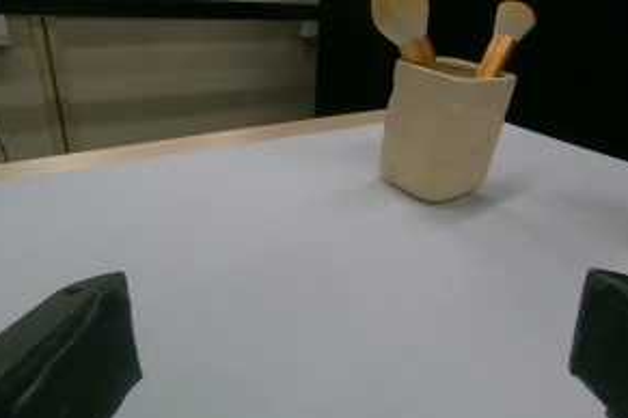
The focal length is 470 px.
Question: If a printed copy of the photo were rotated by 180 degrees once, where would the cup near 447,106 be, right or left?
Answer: Left.

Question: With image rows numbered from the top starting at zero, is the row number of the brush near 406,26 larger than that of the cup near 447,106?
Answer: No.

